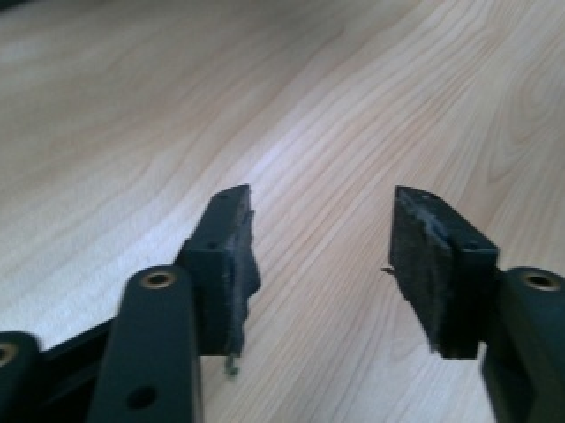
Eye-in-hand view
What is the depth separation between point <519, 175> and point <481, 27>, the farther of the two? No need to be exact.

approx. 6 centimeters

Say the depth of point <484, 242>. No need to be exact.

approx. 8 centimeters

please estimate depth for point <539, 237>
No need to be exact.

approx. 22 centimeters

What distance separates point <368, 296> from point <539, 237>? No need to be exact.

approx. 12 centimeters

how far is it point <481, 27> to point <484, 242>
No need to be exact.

approx. 29 centimeters

